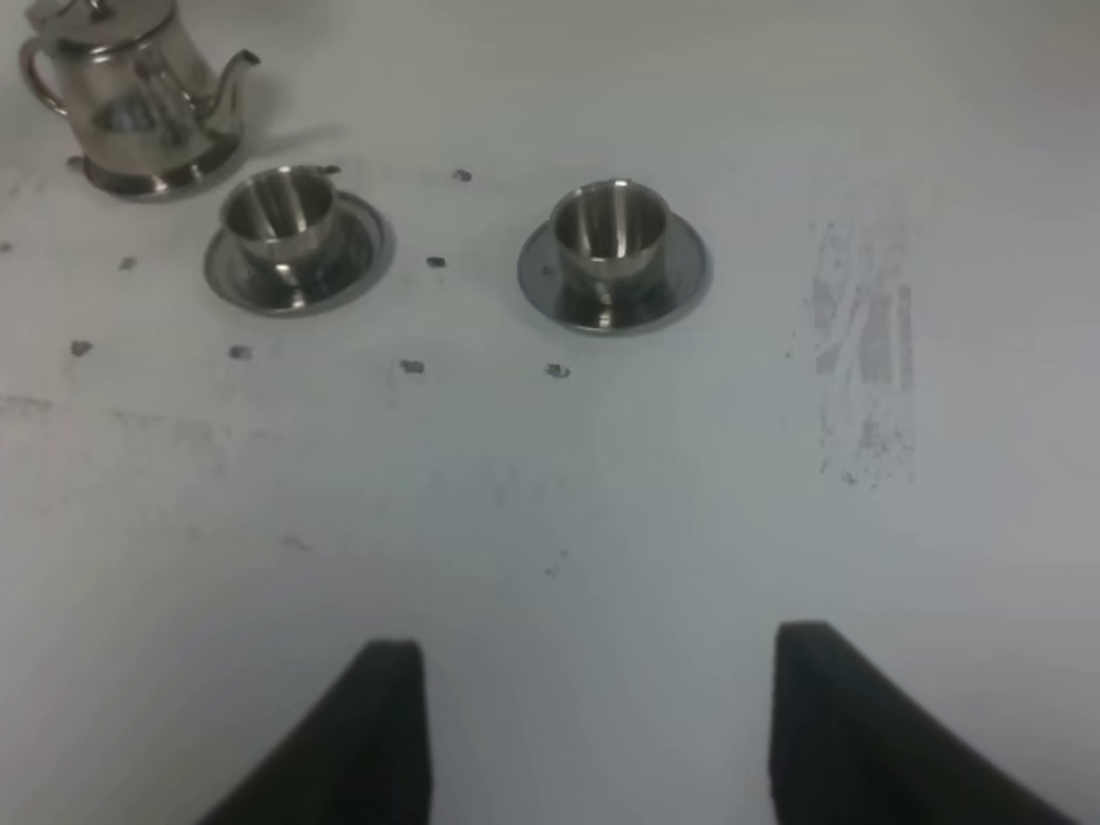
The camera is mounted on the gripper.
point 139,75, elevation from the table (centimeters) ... 7.7
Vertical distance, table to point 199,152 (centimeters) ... 1.9
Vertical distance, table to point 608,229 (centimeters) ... 2.7
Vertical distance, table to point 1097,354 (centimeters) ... 0.0
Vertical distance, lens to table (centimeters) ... 35.8
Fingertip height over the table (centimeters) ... 24.7
